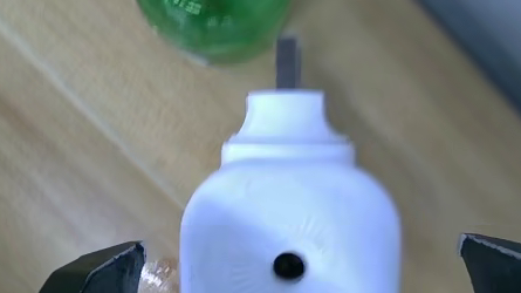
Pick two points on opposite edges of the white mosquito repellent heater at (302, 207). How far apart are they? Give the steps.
Actual span ≈ 4.7 cm
Edge pixels: (186, 207), (393, 207)
Apparent span = 393 − 186 = 207 px
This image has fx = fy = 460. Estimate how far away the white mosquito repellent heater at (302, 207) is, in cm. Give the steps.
Distance from the camera = focal length × actual span / apparent span = 460 × 4.7 / 207 = 10.4 cm
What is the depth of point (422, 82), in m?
0.156
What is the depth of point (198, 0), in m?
0.113
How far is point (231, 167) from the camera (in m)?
0.104
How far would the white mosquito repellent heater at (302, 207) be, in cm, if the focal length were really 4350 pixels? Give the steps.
Distance from the camera = focal length × actual span / apparent span = 4350 × 4.7 / 207 = 98.8 cm
